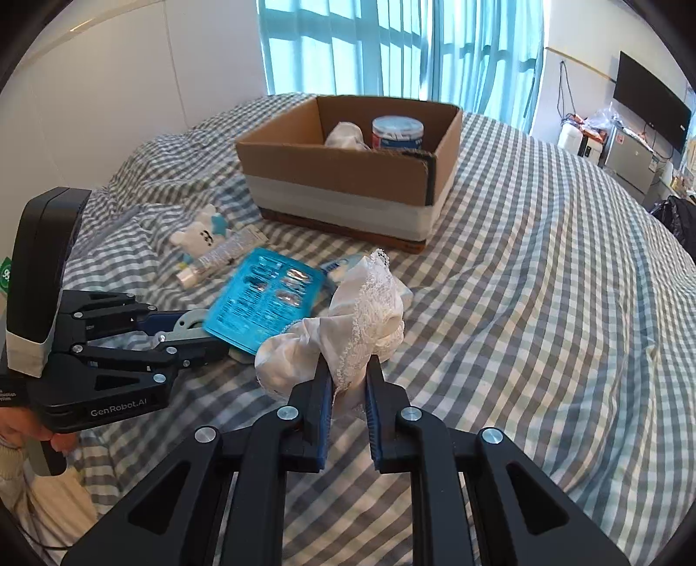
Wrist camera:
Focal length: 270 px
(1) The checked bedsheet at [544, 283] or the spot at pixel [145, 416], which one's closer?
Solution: The spot at pixel [145, 416].
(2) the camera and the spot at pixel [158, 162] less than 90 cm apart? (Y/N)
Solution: Y.
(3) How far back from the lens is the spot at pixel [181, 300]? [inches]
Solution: 8.7 in.
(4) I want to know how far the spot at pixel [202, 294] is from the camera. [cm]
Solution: 22.9 cm.
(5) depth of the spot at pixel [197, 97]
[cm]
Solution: 53.7 cm.
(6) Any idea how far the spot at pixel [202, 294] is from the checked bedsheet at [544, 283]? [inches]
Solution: 12.6 in.
